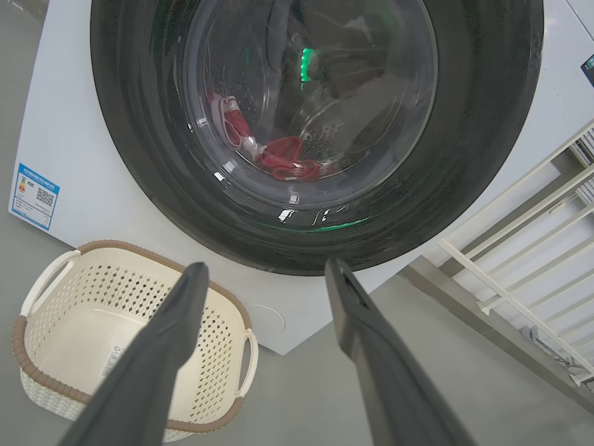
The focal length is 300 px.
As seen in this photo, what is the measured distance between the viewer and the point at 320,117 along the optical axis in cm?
42.9

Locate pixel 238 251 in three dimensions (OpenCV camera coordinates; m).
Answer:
(-0.083, 0.041, 0.422)

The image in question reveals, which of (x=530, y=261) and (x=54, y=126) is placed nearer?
(x=54, y=126)

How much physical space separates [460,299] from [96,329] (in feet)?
5.00

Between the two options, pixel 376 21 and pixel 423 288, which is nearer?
pixel 376 21

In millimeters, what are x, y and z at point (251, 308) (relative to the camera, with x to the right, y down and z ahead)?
(-85, 160, 558)

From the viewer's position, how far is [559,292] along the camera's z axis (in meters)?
1.54

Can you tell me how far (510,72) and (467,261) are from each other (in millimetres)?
1376

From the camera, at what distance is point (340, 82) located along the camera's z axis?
1.286 ft

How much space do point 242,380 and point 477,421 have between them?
36.42 inches

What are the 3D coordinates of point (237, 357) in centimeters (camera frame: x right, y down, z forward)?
(-9.1, 20.4, 45.3)

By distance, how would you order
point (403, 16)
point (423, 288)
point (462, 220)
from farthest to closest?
point (423, 288)
point (462, 220)
point (403, 16)

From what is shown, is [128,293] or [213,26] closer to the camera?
[213,26]

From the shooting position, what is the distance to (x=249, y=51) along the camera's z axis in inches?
15.02

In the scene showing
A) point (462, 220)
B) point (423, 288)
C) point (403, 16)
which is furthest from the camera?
point (423, 288)

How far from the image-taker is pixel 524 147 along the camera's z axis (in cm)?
37.9

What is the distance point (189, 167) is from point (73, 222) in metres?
0.24

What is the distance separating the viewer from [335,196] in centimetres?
43.4

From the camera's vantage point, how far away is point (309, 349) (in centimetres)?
72.4

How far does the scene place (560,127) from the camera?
0.36 meters

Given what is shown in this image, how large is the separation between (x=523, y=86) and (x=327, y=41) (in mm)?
214

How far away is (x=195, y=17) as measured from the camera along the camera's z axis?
0.32 metres

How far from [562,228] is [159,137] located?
5.292 ft
